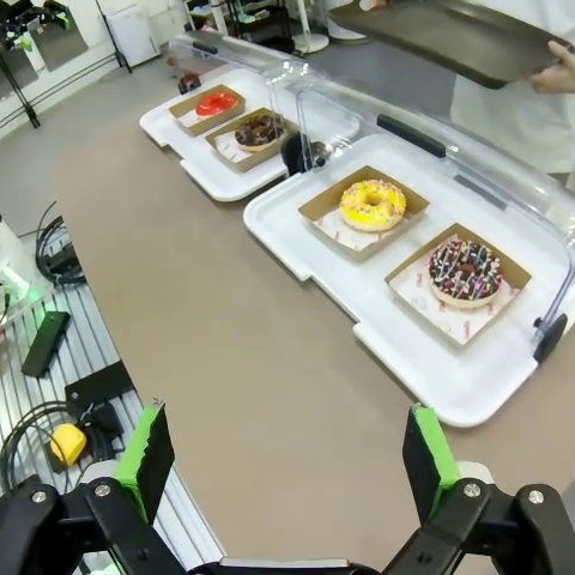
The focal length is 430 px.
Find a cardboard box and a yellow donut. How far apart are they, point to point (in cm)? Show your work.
Cardboard box: pixel (320, 210), depth ≈ 63.3 cm
Yellow donut: pixel (374, 204), depth ≈ 61.2 cm
Offset across the image ≈ 7.8 cm
Depth offset = 63.3 − 61.2 = 2.1 cm
Distance = √(offset across the image² + depth offset²) = √(7.8² + 2.1²) = 8.1 cm
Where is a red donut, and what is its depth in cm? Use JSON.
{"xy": [216, 102], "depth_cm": 87.8}
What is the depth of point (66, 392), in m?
0.71
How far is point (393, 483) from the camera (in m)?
0.40
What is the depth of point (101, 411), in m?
0.68
